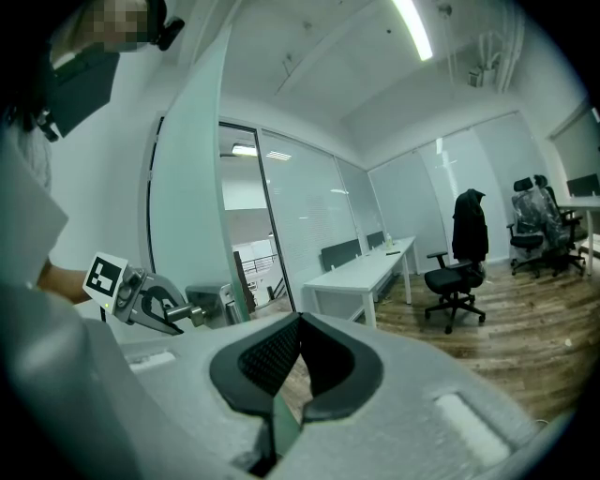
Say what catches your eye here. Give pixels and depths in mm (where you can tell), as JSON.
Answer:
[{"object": "black office chair", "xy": [455, 277]}, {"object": "white desk", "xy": [361, 277], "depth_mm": 957}]

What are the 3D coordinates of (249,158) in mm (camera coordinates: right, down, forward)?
(-1289, -2007, 3085)

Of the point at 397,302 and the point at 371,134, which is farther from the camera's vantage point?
the point at 371,134

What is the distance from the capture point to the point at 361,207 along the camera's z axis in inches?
82.44

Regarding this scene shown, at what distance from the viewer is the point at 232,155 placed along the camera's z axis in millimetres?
2615

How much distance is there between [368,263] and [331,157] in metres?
1.589

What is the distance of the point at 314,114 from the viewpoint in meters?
1.854

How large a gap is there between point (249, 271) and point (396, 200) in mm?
3389

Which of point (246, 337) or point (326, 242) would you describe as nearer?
point (246, 337)

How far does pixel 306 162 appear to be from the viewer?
59.12 inches

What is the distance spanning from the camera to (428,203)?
1889 mm

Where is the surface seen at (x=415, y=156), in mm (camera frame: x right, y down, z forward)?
(2005, -1484, 1866)

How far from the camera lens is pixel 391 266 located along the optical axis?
3.401 ft

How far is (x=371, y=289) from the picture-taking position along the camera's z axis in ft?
2.500

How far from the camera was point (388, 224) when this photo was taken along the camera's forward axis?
248.8 cm

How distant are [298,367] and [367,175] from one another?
3249 millimetres

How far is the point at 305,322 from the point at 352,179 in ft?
7.944

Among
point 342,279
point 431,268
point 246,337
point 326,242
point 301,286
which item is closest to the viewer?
point 246,337
